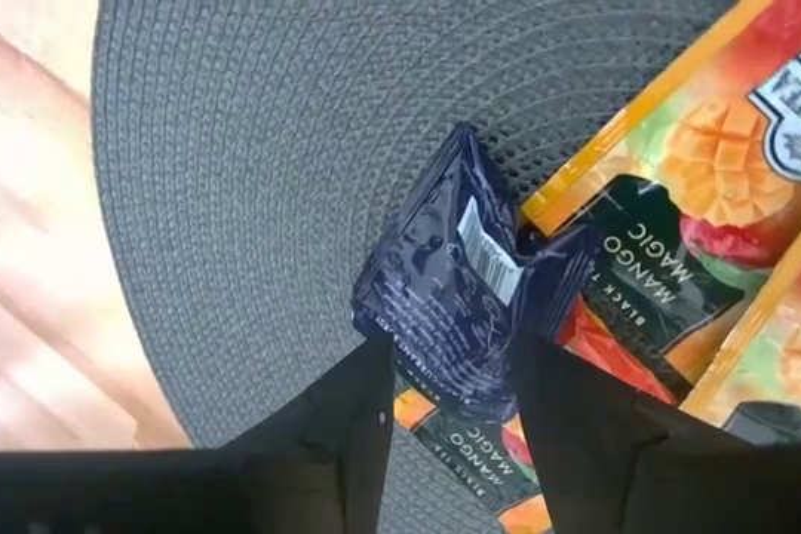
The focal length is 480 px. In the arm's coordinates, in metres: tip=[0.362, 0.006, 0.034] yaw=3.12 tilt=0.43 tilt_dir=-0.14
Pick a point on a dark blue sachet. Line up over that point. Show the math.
Dark blue sachet: pixel (454, 282)
Spot straight below the gripper: (481, 323)
Gap right in the image ≈ -0.010 m
Gap up in the image ≈ 0.008 m
Image right, in the arm's axes = (cos(yaw), sin(yaw)) = (cos(3.12), sin(3.12)) = (-1.000, 0.022)
Image up, in the arm's axes = (-sin(yaw), cos(yaw)) = (-0.022, -1.000)
Move = gap right × image right + gap up × image up = -0.010 × (-1.000, 0.022) + 0.008 × (-0.022, -1.000) = (0.010, -0.008) m
Goal = tip + move = (0.362, 0.006) + (0.010, -0.008) = (0.372, -0.002) m
Length of the move = √(0.010² + (-0.008)²) = 0.013 m
Lined up to begin with (within 0.02 m)? 0.013 < 0.02, so yes
